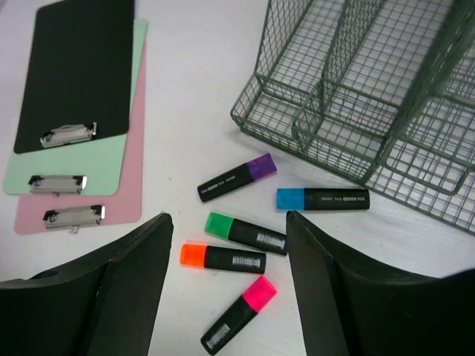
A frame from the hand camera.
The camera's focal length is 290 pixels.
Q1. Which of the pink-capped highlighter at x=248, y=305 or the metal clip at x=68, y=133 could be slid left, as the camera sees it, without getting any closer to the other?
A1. the metal clip

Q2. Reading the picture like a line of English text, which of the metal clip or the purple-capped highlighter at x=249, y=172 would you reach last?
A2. the purple-capped highlighter

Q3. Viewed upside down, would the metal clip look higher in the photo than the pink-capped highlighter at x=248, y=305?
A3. no

